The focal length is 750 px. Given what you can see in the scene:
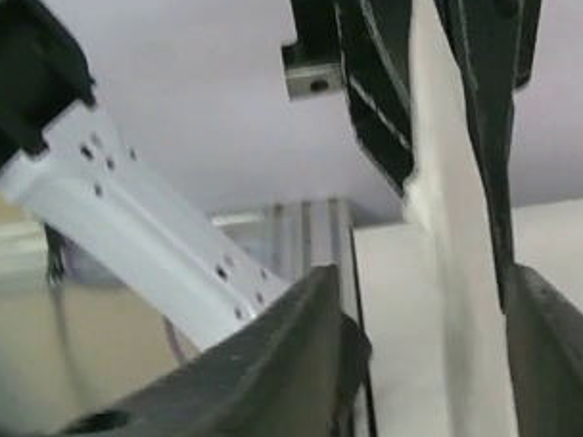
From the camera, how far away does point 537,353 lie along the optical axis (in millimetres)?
101

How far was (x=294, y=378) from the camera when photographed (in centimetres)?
9.8

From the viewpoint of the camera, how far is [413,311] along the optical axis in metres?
0.689

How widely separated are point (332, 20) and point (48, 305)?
628 mm

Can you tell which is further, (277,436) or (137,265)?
(137,265)

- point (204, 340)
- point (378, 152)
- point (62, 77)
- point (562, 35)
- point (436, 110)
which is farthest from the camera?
point (562, 35)

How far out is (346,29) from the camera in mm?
198

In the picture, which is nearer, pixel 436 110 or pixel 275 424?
pixel 275 424

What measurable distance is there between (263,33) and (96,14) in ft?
0.474

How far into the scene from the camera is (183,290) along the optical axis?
1.561 feet

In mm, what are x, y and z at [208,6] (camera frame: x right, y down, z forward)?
(-72, -189, 684)

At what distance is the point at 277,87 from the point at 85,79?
29.4cm

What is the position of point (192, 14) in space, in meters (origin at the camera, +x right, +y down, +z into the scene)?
(-0.086, -0.183, 0.689)

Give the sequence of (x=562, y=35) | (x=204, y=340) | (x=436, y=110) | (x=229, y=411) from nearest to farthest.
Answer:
(x=229, y=411), (x=436, y=110), (x=204, y=340), (x=562, y=35)

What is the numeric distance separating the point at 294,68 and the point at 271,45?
0.483m

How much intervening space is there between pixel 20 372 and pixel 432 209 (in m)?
0.617

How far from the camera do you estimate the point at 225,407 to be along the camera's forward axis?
82 millimetres

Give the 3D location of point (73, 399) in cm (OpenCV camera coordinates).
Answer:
(-18.1, 15.4, 68.3)

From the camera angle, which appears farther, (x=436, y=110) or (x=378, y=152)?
(x=378, y=152)

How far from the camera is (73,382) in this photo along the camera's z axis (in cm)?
69.8

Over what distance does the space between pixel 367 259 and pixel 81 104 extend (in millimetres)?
365

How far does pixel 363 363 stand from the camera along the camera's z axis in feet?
1.692

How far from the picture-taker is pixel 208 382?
91 mm
